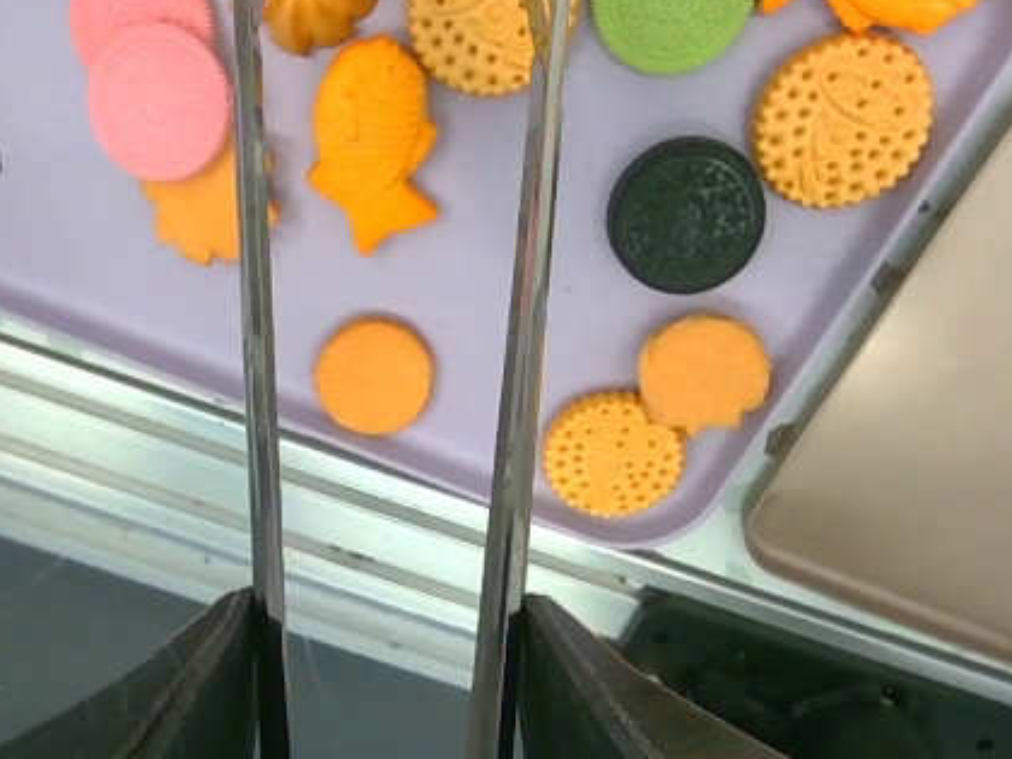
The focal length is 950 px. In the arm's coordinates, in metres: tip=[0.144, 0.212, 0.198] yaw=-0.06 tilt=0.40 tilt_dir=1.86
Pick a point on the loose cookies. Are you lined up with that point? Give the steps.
Loose cookies: at (374, 140)
Going straight down, the gripper lands at: (475, 285)
Error right in the picture ≈ -0.030 m
Error up in the picture ≈ 0.047 m
Picture right, in the arm's axes = (cos(yaw), sin(yaw)) = (cos(-0.06), sin(-0.06)) = (0.998, -0.060)
Picture up, in the arm's axes = (-sin(yaw), cos(yaw)) = (0.060, 0.998)
Move = error right × picture right + error up × picture up = -0.030 × (0.998, -0.060) + 0.047 × (0.060, 0.998) = (-0.027, 0.049) m
Goal = tip + move = (0.144, 0.212) + (-0.027, 0.049) = (0.117, 0.261) m
Distance to move = √((-0.027)² + 0.049²) = 0.056 m
Lined up (within 0.02 m)? 0.056 ≥ 0.02, so no
